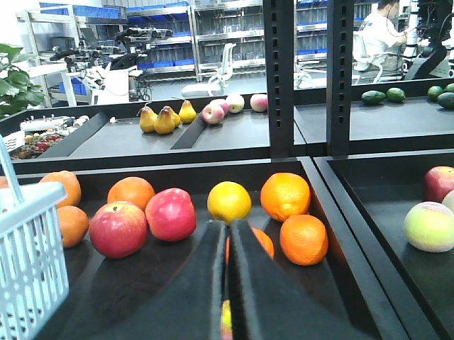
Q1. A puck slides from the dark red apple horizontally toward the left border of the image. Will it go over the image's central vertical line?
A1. No

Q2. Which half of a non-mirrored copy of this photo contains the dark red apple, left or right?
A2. Left

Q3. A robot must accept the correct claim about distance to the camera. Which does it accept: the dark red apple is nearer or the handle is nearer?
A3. The handle is nearer

